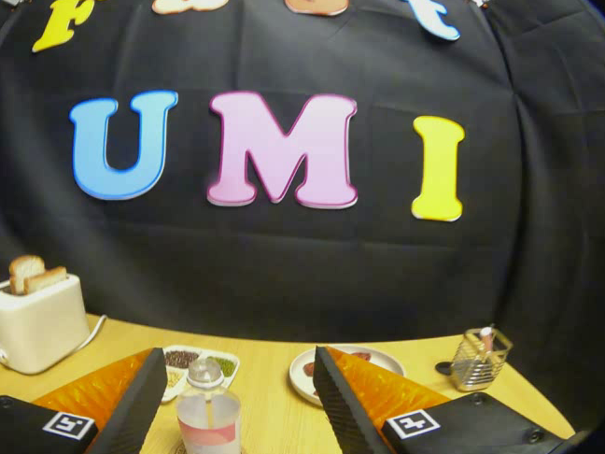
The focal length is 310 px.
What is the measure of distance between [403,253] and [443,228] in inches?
5.10

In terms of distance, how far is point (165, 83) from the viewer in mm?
620

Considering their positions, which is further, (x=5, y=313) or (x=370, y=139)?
(x=370, y=139)

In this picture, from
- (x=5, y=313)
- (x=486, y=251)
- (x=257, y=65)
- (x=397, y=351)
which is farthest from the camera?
(x=486, y=251)

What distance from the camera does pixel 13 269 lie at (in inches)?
13.78

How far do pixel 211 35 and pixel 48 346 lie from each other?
88.4cm

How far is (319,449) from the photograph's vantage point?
0.870ft

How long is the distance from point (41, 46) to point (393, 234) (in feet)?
4.201

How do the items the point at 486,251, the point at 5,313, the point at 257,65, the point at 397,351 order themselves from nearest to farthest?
1. the point at 5,313
2. the point at 397,351
3. the point at 257,65
4. the point at 486,251

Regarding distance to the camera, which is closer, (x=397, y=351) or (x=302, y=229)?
(x=397, y=351)

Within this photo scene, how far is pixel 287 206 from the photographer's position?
671 millimetres

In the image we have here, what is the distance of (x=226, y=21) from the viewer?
0.626 metres

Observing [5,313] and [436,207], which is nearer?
[5,313]

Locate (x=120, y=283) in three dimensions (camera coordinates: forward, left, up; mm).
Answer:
(649, 442, -164)

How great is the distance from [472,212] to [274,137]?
21.62 inches

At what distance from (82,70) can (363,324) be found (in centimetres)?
110.0

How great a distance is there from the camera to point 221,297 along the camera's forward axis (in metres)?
0.673

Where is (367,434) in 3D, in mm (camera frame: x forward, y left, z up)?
(72, -24, -72)

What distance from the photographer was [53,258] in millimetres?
626

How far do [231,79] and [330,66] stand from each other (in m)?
0.250

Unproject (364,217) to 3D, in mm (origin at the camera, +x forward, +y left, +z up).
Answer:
(691, -143, 25)

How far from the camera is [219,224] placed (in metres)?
0.660

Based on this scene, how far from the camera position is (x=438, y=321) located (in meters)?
0.736
